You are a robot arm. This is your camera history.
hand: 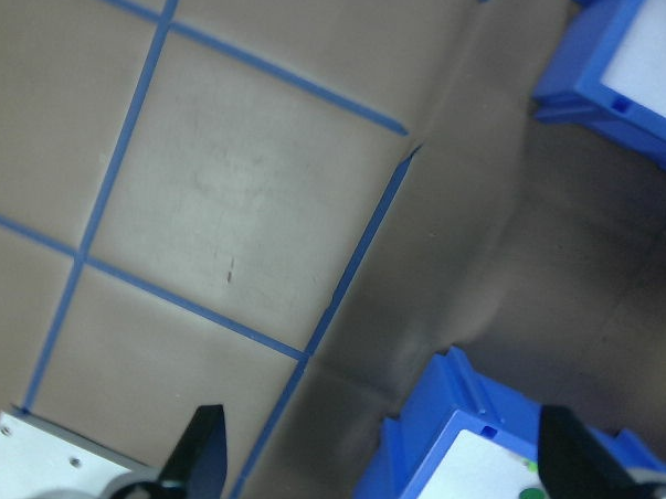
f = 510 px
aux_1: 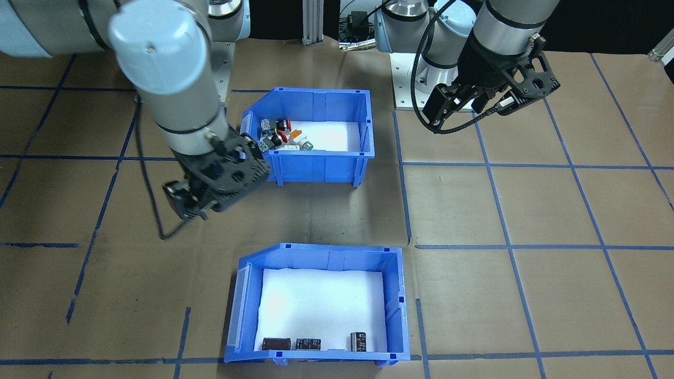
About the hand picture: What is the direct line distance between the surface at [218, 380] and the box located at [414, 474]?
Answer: 0.222m
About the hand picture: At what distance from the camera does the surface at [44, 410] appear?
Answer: 0.528m
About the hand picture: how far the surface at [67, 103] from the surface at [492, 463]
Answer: 0.521m
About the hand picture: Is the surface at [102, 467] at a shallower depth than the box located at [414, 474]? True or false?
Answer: false
